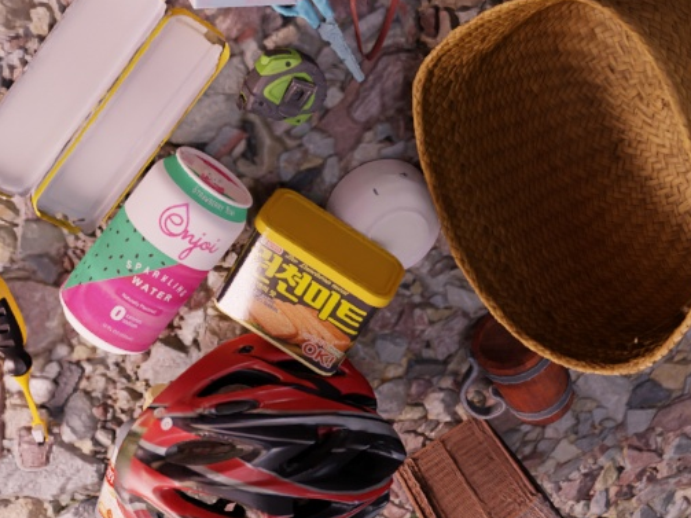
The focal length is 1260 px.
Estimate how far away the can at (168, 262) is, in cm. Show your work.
Opposite edges: (223, 165), (86, 341)
Real size ≈ 18.2 cm
Apparent size = √((223 − 86)² + (341 − 165)²) = 223 px
Distance from the camera = focal length × real size / apparent size = 1260 × 18.2 / 223 = 102.8 cm
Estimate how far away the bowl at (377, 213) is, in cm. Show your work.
Opposite edges: (347, 173), (437, 241)
Real size ≈ 10.0 cm
Apparent size = √((437 − 347)² + (241 − 173)²) = 113 px
Distance from the camera = focal length × real size / apparent size = 1260 × 10.0 / 113 = 111.5 cm
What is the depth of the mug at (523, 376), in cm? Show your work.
Opposite edges: (459, 390), (574, 390)
Real size ≈ 11.5 cm
Apparent size = 574 − 459 = 115 px
Distance from the camera = focal length × real size / apparent size = 1260 × 11.5 / 115 = 126.0 cm
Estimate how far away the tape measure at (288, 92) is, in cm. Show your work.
Opposite edges: (239, 93), (326, 93)
Real size ≈ 7.0 cm
Apparent size = 326 − 239 = 87 px
Distance from the camera = focal length × real size / apparent size = 1260 × 7.0 / 87 = 101.4 cm
